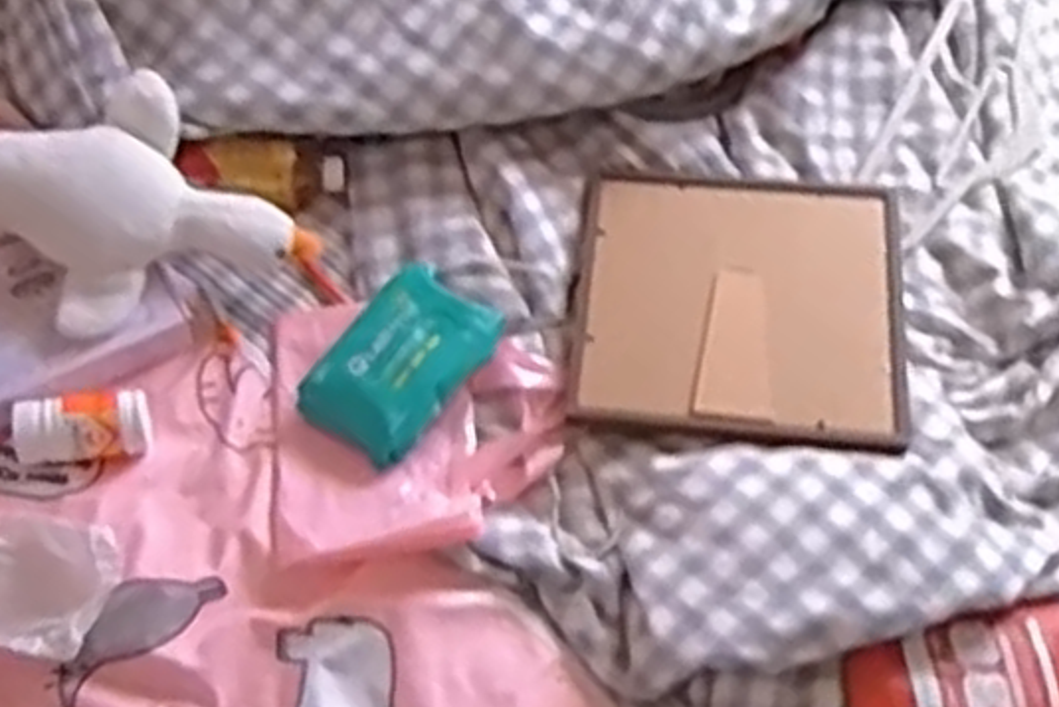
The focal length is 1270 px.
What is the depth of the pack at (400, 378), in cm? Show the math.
Endpoints: (458, 294), (334, 437)
Physical size ≈ 15.8 cm
Size in the image = √((458 - 334)² + (437 - 294)²) = 189 px
Depth = focal length · physical size / size in the image = 1270 · 15.8 / 189 = 106.2 cm
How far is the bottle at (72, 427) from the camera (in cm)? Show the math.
Endpoints: (11, 432), (151, 422)
Physical size ≈ 11.5 cm
Size in the image = √((151 - 11)² + (432 - 422)²) = 140 px
Depth = focal length · physical size / size in the image = 1270 · 11.5 / 140 = 104.3 cm
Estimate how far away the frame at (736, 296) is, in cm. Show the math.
Endpoints: (571, 307), (902, 307)
Physical size ≈ 28.4 cm
Size in the image = 902 - 571 = 331 px
Depth = focal length · physical size / size in the image = 1270 · 28.4 / 331 = 109.0 cm
